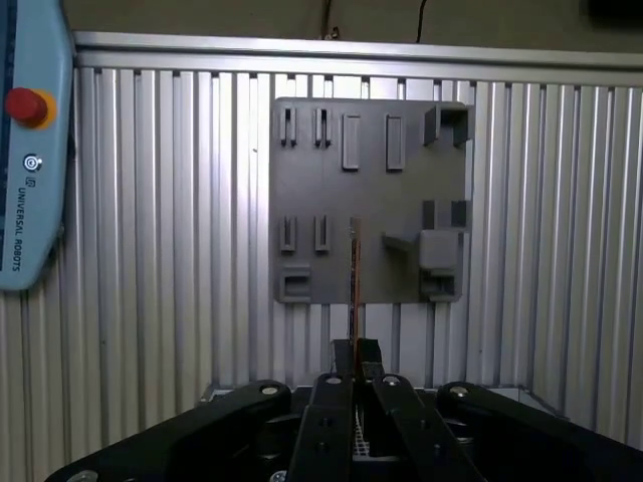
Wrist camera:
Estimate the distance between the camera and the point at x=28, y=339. 0.423 metres.
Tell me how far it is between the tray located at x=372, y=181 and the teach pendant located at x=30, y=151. 0.330 metres.
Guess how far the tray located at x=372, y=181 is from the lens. 0.420 metres.
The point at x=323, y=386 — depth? 0.115 metres.
